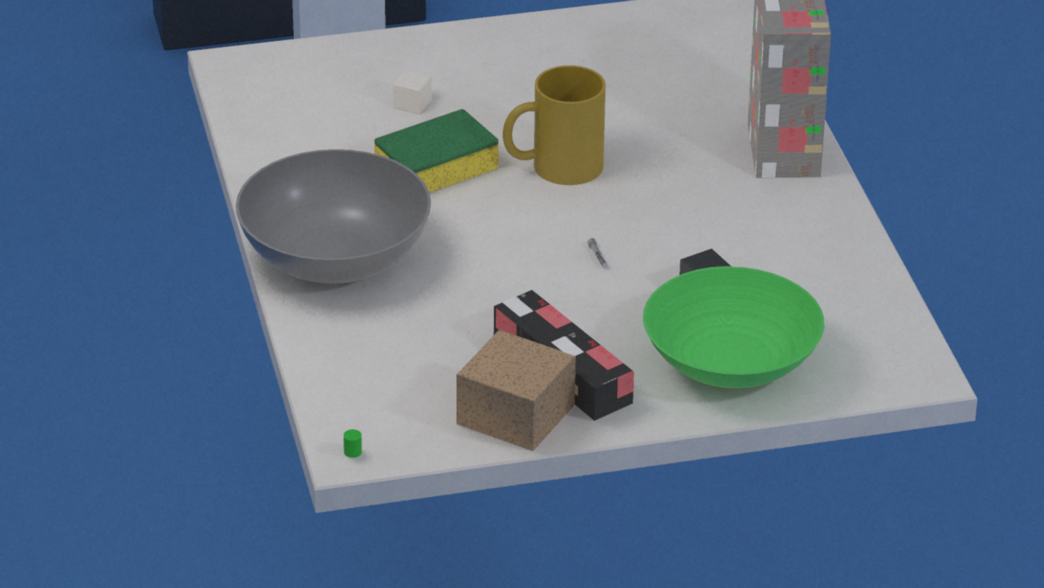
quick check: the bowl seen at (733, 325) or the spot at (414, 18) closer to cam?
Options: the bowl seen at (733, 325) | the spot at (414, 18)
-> the bowl seen at (733, 325)
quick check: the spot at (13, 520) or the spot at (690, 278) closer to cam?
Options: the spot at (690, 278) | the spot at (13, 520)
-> the spot at (690, 278)
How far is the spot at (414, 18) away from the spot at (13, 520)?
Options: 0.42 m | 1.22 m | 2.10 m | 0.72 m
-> 1.22 m
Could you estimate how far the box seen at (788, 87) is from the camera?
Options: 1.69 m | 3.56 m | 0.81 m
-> 3.56 m
